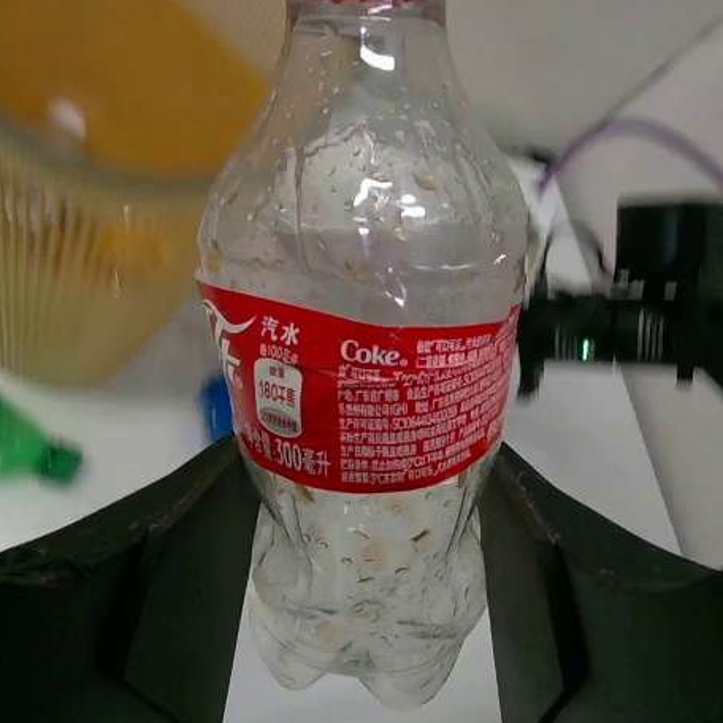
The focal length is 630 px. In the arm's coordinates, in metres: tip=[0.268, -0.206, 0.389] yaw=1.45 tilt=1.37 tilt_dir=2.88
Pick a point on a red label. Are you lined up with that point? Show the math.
Red label: pixel (351, 406)
Spot straight below the gripper: (95, 594)
Offset right in the picture ≈ -0.027 m (measured in the arm's xy plane; from this camera angle, the point appears right of the landing spot)
Offset up in the picture ≈ -0.009 m (measured in the arm's xy plane; from this camera angle, the point appears above the landing spot)
Picture right, in the arm's axes = (cos(yaw), sin(yaw)) = (cos(1.45), sin(1.45)) = (0.121, 0.993)
Picture up, in the arm's axes = (-sin(yaw), cos(yaw)) = (-0.993, 0.121)
Move = offset right × picture right + offset up × picture up = -0.027 × (0.121, 0.993) + (-0.009) × (-0.993, 0.121) = (0.006, -0.028) m
Target = tip + move = (0.268, -0.206) + (0.006, -0.028) = (0.274, -0.234) m
Length of the move = √(0.006² + (-0.028)²) = 0.029 m
Lined up (within 0.02 m)? 0.029 ≥ 0.02, so no
